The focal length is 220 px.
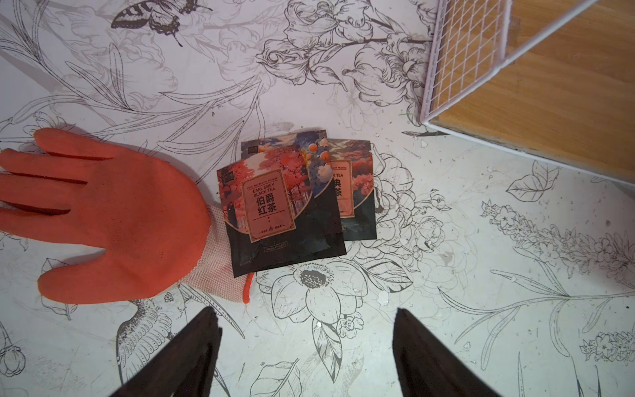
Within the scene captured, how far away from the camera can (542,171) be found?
22.4 centimetres

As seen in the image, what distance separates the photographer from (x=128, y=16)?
211mm

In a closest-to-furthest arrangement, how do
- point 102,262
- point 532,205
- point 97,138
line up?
point 102,262, point 97,138, point 532,205

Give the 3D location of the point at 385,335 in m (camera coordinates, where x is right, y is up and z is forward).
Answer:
(0.070, -0.118, 0.198)

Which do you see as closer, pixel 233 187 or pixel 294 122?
pixel 233 187

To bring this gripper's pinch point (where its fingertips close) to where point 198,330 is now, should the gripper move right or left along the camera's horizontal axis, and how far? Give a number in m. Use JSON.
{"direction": "left", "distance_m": 0.039}

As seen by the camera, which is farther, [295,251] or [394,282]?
[394,282]

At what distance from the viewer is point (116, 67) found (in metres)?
0.205

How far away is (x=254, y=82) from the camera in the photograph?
21.4 centimetres

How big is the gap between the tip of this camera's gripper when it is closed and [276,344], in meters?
0.121

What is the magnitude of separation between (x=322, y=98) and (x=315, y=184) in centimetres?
8.5

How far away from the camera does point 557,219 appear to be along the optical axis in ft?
0.722

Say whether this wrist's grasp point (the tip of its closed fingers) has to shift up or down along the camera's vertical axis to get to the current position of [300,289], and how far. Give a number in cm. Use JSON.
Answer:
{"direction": "down", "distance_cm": 2.8}

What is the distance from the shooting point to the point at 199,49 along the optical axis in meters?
0.213

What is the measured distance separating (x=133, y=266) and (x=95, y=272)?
0.083 feet

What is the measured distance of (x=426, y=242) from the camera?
20.9 centimetres

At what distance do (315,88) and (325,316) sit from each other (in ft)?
0.653

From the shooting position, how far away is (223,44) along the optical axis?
0.706 feet

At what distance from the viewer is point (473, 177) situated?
0.219 meters

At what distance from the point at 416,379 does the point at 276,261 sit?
0.372 feet

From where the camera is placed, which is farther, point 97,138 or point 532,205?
point 532,205

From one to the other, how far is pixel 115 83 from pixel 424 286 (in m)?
0.333

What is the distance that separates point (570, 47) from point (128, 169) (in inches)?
17.09

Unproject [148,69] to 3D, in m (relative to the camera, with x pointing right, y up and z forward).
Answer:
(-0.147, 0.109, 0.207)

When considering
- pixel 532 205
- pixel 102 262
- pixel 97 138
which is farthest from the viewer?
pixel 532 205

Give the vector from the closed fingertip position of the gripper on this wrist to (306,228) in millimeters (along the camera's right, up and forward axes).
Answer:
(-1, 25, 81)

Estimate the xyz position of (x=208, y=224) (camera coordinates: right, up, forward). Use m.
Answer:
(-0.081, -0.023, 0.184)
